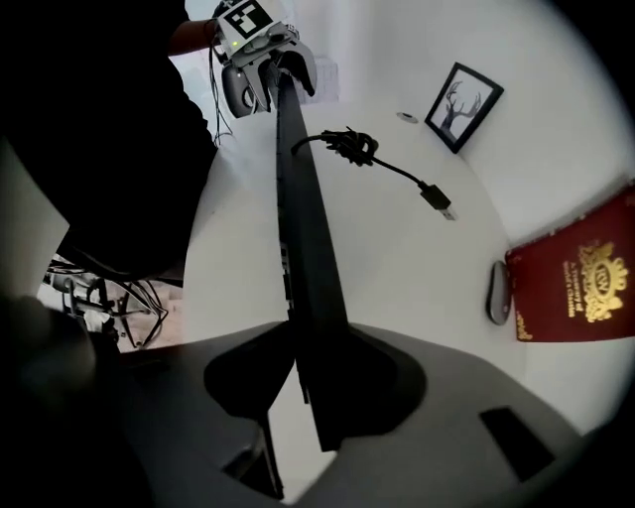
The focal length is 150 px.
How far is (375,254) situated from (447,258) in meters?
0.116

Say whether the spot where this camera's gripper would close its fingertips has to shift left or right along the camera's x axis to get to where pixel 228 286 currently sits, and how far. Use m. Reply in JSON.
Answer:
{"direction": "left", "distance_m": 0.116}

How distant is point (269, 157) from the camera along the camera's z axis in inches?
10.30

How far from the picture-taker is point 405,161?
244mm

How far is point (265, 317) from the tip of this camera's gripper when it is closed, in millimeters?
90

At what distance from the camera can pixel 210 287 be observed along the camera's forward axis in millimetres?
184

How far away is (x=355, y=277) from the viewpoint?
0.593 ft

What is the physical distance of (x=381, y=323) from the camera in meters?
0.161

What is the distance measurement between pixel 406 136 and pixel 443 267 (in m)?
0.313

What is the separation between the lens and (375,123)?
0.965 feet

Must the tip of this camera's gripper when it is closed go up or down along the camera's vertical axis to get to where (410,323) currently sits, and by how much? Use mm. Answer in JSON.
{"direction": "down", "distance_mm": 38}

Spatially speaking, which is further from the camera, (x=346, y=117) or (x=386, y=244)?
(x=346, y=117)

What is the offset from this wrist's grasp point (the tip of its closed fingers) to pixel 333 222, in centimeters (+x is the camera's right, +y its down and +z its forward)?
(2.8, -9.2, 10.0)

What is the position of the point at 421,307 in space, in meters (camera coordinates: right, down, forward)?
(0.131, 0.073, 0.163)

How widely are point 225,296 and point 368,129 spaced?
0.433 meters

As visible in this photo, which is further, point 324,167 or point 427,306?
point 324,167

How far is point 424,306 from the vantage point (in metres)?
0.163

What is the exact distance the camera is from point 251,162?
0.260 m

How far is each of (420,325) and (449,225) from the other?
0.165 m

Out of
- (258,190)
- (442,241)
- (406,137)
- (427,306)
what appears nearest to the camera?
(427,306)

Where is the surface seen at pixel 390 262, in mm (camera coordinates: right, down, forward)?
(94, 16, 184)

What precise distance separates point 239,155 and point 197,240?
204 mm

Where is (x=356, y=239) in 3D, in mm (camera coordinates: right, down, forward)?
(51, -14, 196)

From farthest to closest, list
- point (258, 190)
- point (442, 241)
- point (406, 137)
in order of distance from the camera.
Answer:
point (406, 137) > point (258, 190) > point (442, 241)

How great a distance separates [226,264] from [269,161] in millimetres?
206

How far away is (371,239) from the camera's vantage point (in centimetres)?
19.5
